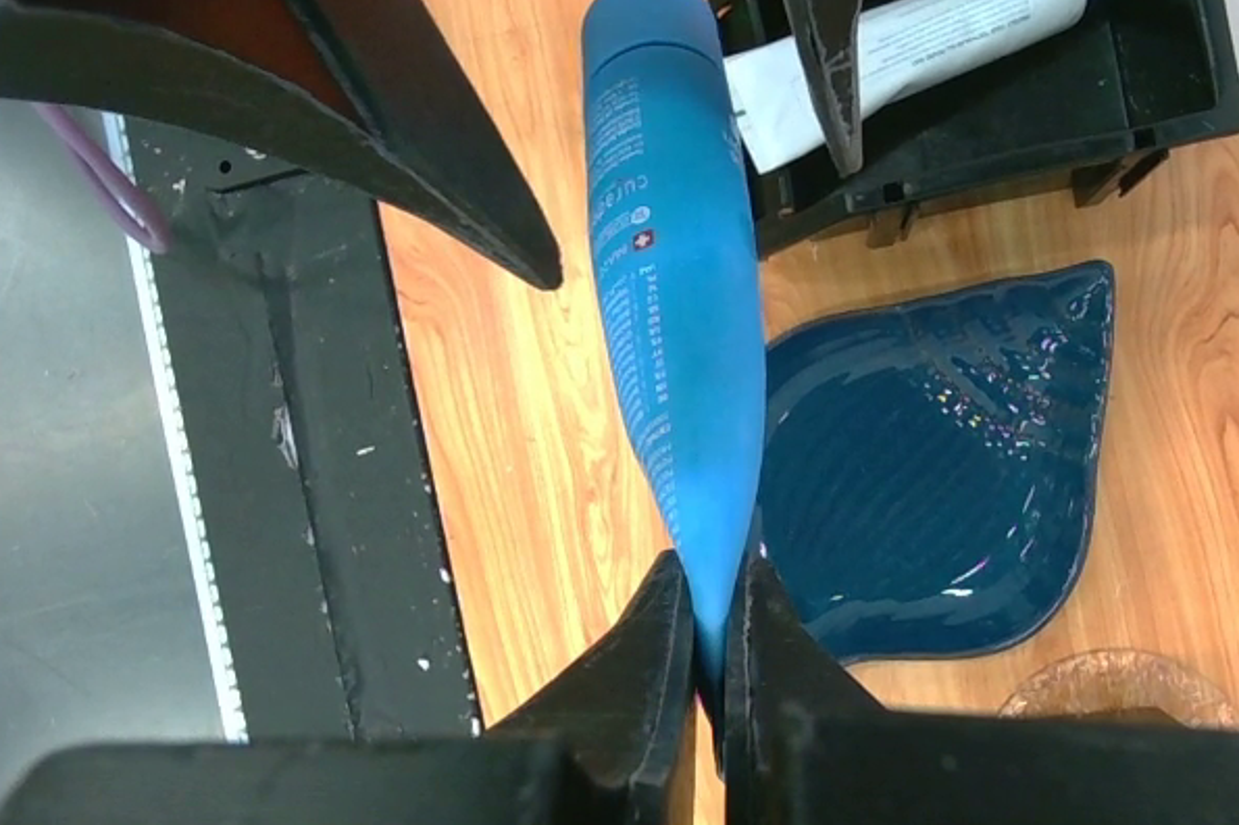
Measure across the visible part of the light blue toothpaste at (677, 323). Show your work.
Physical span ≈ 2.5 cm
Edge pixels: (605, 332), (760, 314)
Span in pixels = √((760 − 605)² + (332 − 314)²) = 156 px
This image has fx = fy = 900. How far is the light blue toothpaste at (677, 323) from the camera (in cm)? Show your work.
Depth = focal length × physical span / span in pixels = 900 × 2.5 / 156 = 14.4 cm
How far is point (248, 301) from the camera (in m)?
0.434
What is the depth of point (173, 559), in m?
0.440
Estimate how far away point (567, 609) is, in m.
0.421
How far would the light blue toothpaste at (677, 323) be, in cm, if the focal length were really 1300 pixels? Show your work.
Depth = focal length × physical span / span in pixels = 1300 × 2.5 / 156 = 20.8 cm
